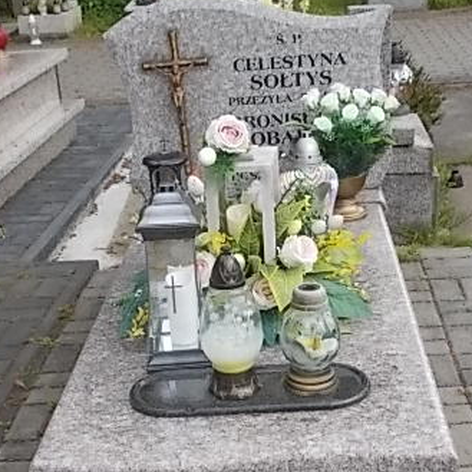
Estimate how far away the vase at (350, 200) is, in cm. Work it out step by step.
Endpoints: (351, 176), (350, 221)
Physical size ≈ 14.6 cm
Size in the image = √((351 − 350)² + (221 − 176)²) = 45 px
Focal length ≈ 1010 px
Distance = focal length × physical size / size in the image = 1010 × 14.6 / 45 = 327.7 cm
